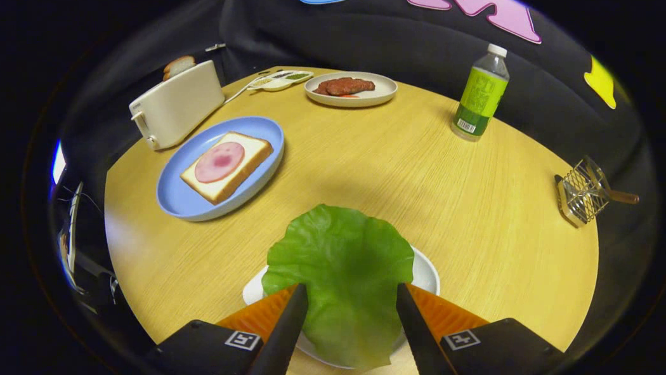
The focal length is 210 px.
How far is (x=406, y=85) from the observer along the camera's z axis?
18.84 inches

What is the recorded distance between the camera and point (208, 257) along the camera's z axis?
0.656 feet

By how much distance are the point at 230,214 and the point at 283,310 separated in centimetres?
17.7

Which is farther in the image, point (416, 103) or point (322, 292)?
point (416, 103)

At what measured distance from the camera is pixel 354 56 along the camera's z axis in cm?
55.1

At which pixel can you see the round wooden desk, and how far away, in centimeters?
(389,173), 26.2 centimeters

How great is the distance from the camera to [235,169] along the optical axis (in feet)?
0.778

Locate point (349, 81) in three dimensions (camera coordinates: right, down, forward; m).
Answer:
(0.029, -0.281, 0.421)

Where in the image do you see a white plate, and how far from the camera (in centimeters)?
[424,273], 16.0 centimeters

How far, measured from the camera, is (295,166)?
0.935 feet

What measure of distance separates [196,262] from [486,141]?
50.5cm

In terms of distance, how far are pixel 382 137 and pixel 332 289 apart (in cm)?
26.5

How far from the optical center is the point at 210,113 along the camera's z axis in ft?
1.399

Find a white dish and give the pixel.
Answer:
(382, 94)

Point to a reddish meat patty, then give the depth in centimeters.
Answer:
(343, 86), 41.2 centimeters

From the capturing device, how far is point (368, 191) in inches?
9.66

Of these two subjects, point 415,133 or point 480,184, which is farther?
point 415,133

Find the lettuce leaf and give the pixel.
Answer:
[342,268]

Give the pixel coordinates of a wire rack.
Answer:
(583, 190)

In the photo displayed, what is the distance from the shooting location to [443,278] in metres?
0.161

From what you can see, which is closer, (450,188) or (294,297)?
(294,297)

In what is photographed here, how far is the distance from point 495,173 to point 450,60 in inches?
15.65

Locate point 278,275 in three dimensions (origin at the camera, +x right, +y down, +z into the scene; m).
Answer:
(-0.047, 0.081, 0.153)
